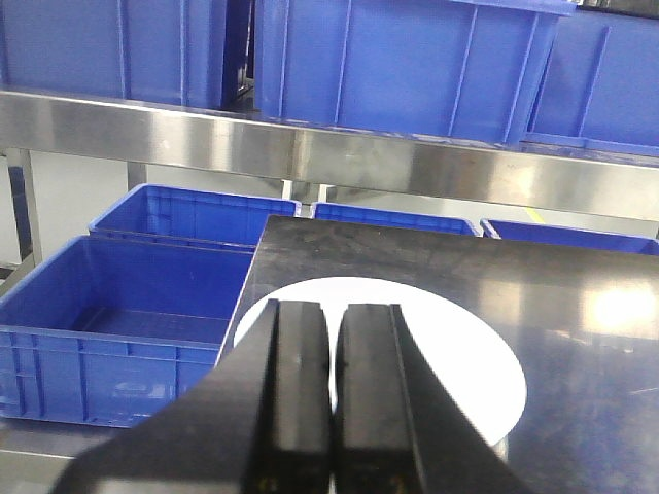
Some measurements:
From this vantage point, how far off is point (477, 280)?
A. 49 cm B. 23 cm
A
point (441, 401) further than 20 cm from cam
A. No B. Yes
A
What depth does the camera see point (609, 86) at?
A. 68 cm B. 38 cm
A
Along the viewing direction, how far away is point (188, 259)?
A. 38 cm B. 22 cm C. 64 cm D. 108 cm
D
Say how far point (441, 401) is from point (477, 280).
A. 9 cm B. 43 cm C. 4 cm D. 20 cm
B
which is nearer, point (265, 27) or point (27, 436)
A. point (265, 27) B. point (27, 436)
A
